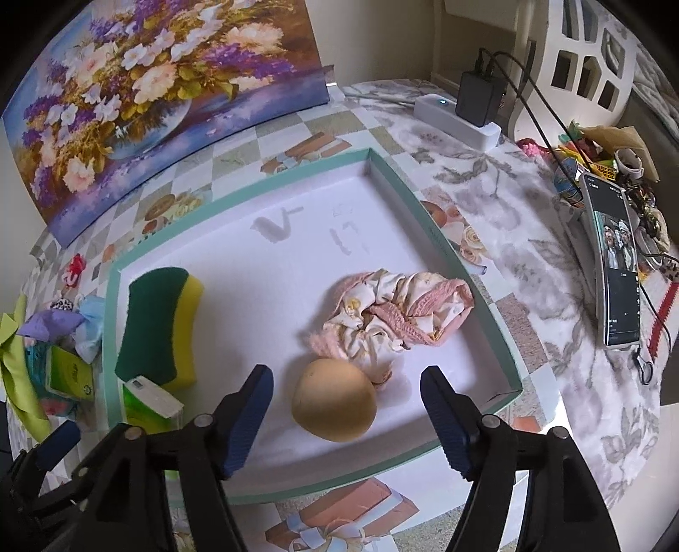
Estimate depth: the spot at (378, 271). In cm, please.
16.7 centimetres
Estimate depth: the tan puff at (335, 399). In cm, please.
13.3 centimetres
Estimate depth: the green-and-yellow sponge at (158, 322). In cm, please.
15.7 centimetres
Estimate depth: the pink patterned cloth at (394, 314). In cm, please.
14.9 centimetres
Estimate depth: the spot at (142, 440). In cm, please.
5.6 centimetres
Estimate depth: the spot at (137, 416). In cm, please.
11.6 centimetres
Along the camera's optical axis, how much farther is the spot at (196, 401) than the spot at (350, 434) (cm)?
2.9 centimetres
